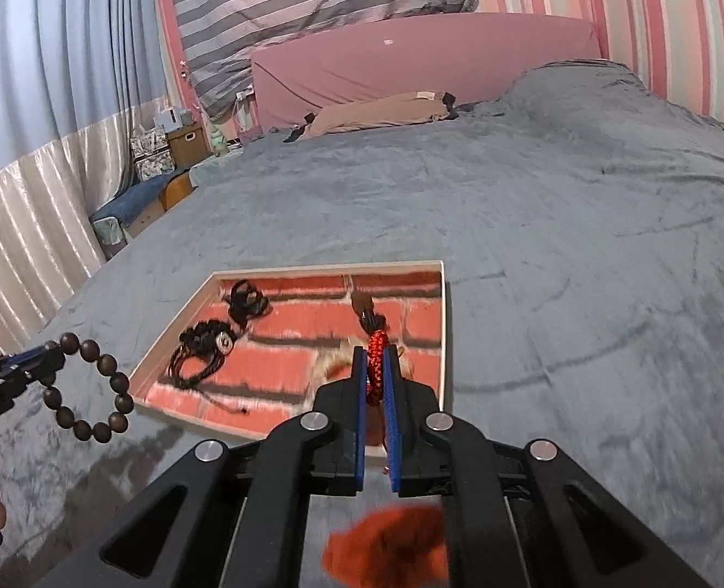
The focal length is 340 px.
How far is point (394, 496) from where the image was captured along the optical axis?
0.697 ft

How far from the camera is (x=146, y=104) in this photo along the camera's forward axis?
1682mm

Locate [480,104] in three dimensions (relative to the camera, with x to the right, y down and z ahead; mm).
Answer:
(559, -883, 1334)

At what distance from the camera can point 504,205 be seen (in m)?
0.544

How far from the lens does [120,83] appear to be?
1.360m

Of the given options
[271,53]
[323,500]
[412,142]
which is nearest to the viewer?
[323,500]

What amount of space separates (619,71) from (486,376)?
64.09 inches

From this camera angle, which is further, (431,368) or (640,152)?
(640,152)

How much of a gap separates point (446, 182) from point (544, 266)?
1.143 feet

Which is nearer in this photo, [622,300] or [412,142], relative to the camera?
[622,300]

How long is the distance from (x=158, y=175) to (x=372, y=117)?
1315 mm

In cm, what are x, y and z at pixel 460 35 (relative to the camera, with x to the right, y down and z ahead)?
(49.8, -130.9, 129.1)

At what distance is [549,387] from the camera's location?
25.5 cm

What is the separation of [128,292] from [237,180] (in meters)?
0.589

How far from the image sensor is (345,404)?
3.72 inches

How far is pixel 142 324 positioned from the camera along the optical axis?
1.477 feet

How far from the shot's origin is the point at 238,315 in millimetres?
395
